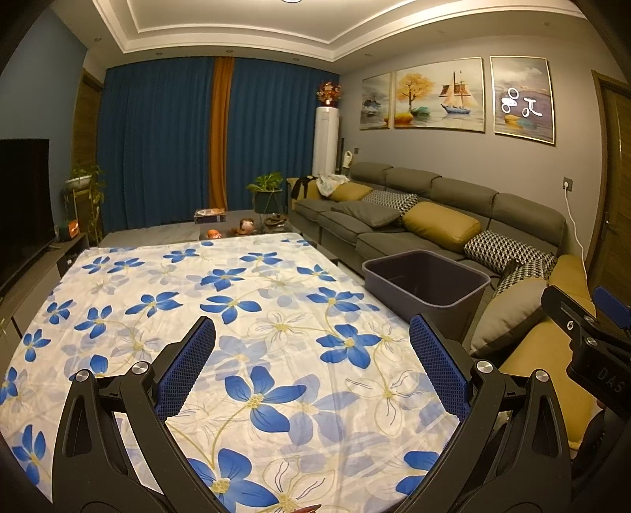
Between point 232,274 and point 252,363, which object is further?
point 232,274

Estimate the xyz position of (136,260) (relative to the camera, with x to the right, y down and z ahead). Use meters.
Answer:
(-0.471, 0.024, 0.515)

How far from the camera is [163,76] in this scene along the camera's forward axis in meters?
2.062

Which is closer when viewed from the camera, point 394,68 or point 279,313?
point 279,313

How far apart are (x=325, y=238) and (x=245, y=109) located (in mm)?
2188

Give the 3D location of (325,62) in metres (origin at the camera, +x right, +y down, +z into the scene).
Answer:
(0.176, -2.704, 2.662)

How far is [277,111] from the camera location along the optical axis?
117.66 inches

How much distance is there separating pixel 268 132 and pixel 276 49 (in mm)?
1234

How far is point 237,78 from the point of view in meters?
2.546

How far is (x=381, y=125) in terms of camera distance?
2590mm

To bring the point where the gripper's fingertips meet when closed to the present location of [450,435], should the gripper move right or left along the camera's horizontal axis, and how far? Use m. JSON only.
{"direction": "right", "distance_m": 0.149}

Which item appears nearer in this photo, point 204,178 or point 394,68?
point 394,68

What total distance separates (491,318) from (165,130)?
3.546 meters

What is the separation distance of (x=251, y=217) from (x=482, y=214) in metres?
1.749

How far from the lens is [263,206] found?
1.437m

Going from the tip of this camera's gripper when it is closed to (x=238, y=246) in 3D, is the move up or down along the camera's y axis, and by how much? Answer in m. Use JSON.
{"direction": "up", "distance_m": 0.048}

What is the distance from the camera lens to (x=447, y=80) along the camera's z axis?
5.322 ft

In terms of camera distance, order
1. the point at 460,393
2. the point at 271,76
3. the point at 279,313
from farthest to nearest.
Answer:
the point at 271,76, the point at 279,313, the point at 460,393

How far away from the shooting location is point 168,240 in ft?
7.607

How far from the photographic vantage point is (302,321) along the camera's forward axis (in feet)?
1.255

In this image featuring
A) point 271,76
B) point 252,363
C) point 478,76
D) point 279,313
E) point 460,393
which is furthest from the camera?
point 271,76

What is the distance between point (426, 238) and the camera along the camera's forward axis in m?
1.694

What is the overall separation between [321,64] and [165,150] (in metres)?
2.501

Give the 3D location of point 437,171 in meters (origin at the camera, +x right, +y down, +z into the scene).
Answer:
(1.214, -0.784, 2.029)

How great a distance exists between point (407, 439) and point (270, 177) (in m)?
1.504

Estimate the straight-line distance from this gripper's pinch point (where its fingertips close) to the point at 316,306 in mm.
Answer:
300

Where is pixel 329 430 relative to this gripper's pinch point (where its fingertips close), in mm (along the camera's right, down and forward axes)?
(17, 149, 67)
